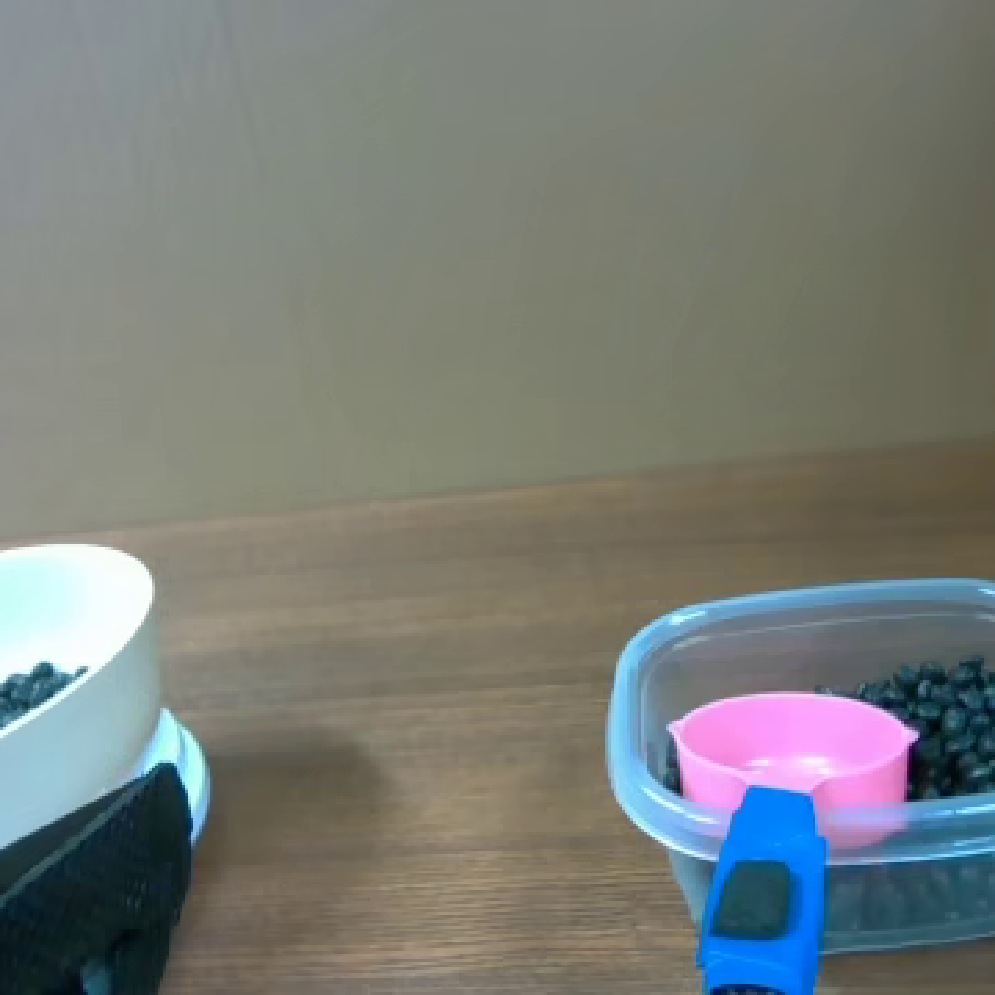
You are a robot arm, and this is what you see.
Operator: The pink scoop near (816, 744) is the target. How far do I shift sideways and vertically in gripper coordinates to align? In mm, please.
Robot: right 65, down 136
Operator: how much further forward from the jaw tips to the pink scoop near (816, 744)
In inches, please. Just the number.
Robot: 6.9
